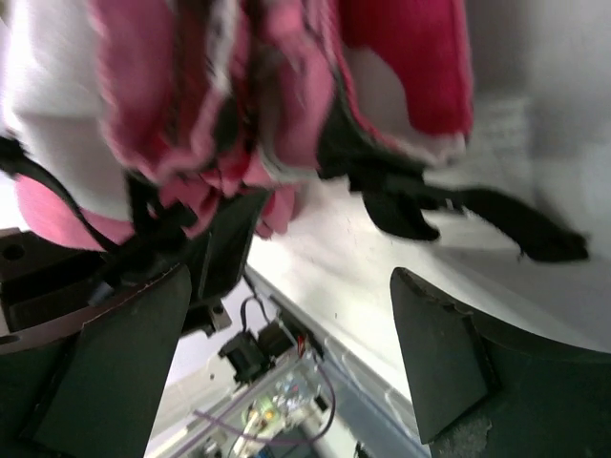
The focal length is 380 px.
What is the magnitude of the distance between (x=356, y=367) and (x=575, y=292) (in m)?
0.374

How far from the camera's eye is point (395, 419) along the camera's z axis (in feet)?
1.381

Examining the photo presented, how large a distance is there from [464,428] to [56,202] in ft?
0.406

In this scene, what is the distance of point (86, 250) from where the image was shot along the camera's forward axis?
0.165 meters

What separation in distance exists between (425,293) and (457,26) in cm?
7.2

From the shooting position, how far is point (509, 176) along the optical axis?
0.097m

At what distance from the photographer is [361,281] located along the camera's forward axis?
241mm

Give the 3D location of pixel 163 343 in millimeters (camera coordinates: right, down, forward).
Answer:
(-47, 36, 122)

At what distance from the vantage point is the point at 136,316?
0.103 metres

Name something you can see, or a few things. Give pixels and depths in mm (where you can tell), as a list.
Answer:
- black strap (519, 221): 96 mm
- hanging cloth (191, 114)

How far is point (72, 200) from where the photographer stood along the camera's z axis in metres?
0.102

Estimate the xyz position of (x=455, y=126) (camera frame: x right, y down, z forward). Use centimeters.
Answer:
(2.9, -2.1, 7.1)

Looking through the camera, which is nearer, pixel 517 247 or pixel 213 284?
pixel 517 247

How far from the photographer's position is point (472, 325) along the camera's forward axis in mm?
87

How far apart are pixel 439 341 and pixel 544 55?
69 millimetres

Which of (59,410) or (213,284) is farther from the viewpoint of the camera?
(213,284)

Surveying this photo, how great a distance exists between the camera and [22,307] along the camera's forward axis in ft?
0.489

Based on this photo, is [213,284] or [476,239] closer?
[476,239]
